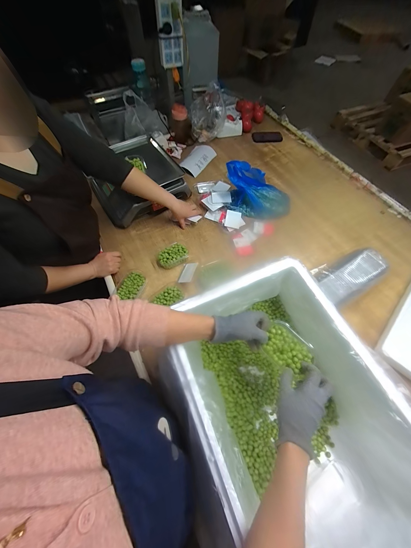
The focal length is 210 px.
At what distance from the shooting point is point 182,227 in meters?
0.851

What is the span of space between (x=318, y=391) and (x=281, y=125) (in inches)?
54.76

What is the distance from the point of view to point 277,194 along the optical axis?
34.60 inches

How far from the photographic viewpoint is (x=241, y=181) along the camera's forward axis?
79.4cm

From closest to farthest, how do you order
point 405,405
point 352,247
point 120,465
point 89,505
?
point 89,505 < point 120,465 < point 405,405 < point 352,247

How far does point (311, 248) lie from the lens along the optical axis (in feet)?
2.687

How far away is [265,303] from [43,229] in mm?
605

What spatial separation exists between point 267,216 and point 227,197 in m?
0.188

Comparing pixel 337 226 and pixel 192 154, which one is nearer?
pixel 337 226

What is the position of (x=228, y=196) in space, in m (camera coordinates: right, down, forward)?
(0.098, -0.333, 0.901)

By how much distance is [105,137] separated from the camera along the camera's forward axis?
123.0 cm

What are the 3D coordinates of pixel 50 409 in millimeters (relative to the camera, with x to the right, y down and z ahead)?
(-144, 127, 196)

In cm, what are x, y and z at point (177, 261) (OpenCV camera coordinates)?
(-9.7, -4.5, 73.5)

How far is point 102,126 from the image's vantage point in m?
1.176

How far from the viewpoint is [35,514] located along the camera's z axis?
145 millimetres

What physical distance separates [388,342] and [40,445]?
0.800m

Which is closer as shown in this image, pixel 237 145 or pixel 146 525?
pixel 146 525

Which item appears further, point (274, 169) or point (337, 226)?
point (274, 169)

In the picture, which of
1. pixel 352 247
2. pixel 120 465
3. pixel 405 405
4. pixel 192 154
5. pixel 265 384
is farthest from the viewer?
pixel 192 154

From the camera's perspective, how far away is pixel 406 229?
85.8cm

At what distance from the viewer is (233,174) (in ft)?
2.609

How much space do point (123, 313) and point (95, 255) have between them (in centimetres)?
45.0

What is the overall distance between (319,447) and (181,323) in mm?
461
